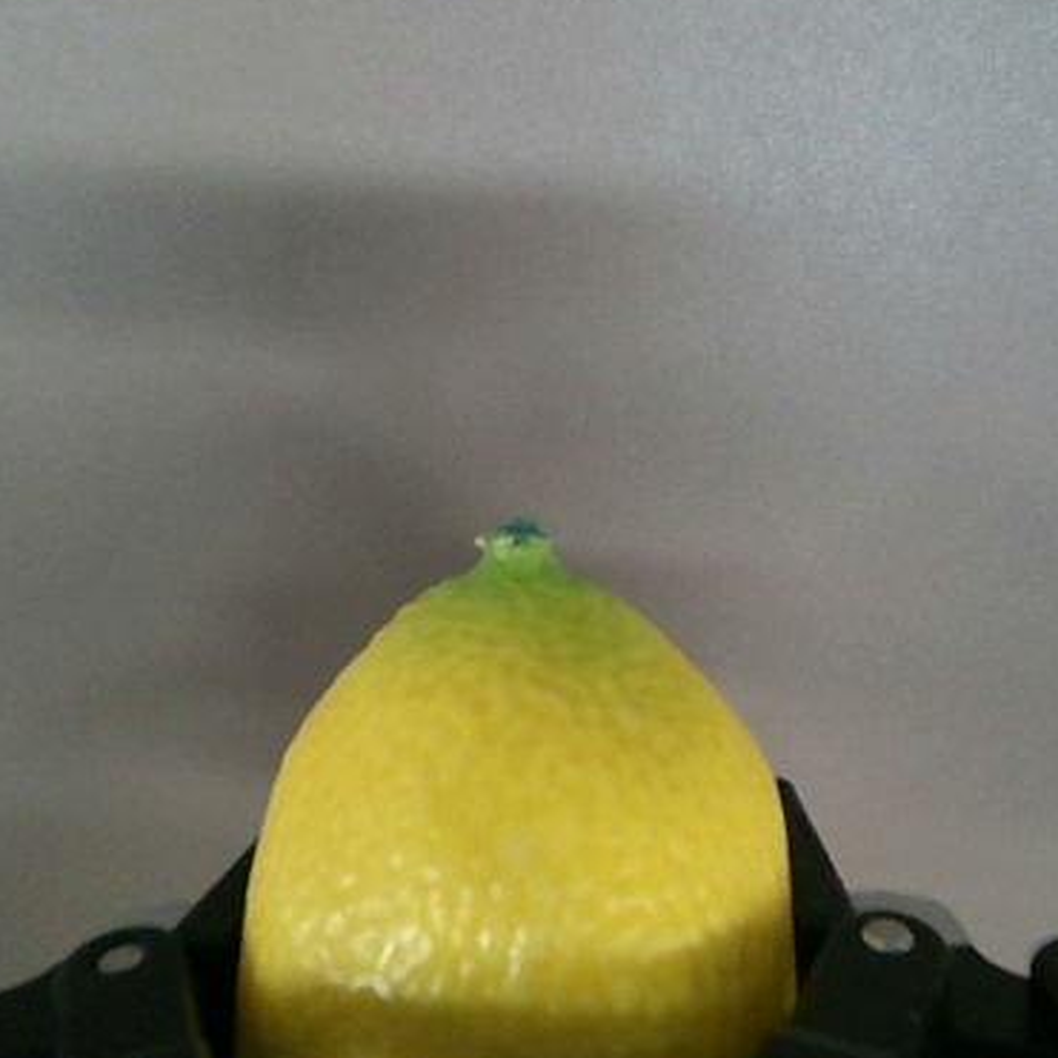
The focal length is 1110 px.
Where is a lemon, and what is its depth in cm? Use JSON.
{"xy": [518, 873], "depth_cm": 10.3}
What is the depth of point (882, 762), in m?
0.263
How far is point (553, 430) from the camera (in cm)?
24.7
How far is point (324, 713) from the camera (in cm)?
12.7
